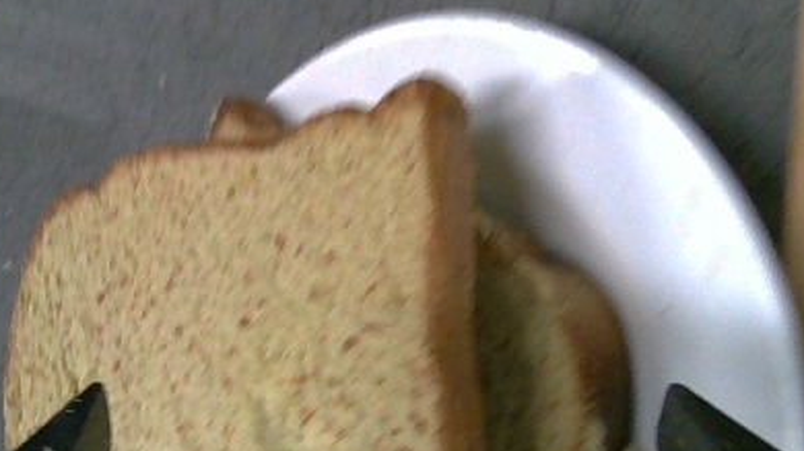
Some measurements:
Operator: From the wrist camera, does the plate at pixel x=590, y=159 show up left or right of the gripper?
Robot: Right.
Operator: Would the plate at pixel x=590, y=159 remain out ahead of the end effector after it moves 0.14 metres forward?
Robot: No.
